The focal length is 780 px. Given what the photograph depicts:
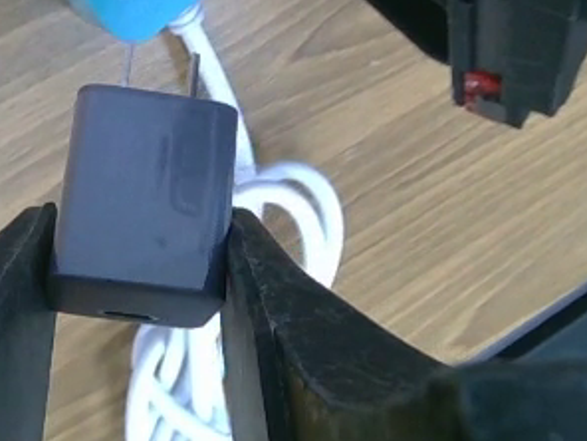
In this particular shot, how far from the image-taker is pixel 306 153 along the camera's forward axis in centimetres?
28.5

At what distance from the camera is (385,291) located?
13.27 inches

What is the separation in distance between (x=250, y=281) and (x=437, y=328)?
10.67 inches

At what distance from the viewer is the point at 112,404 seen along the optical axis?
0.943 feet

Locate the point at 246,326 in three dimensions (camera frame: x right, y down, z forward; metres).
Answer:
(-0.006, 0.013, 0.102)

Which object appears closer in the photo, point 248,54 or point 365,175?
point 248,54

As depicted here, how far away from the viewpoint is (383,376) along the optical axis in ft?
0.247

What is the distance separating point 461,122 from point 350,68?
0.062 meters

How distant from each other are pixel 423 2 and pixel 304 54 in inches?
3.56

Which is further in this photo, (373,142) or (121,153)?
(373,142)

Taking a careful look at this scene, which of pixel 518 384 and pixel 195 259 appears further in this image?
pixel 195 259

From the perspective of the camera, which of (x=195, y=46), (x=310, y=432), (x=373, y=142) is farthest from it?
(x=373, y=142)

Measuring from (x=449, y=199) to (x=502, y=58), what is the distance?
188mm

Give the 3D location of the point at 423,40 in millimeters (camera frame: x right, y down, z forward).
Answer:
(30, -42, 184)

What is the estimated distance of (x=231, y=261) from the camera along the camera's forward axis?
0.403 ft

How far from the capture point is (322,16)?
26.3 centimetres

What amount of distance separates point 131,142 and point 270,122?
0.140 meters

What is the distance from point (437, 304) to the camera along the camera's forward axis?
358 mm

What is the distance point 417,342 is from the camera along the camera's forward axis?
14.26 inches

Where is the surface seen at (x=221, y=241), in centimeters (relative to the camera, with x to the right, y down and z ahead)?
(-1.3, 0.3, 13.4)

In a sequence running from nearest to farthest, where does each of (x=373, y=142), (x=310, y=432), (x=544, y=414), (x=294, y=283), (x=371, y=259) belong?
1. (x=544, y=414)
2. (x=310, y=432)
3. (x=294, y=283)
4. (x=373, y=142)
5. (x=371, y=259)

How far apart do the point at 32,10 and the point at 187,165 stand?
0.107 m

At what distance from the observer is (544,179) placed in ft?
1.176
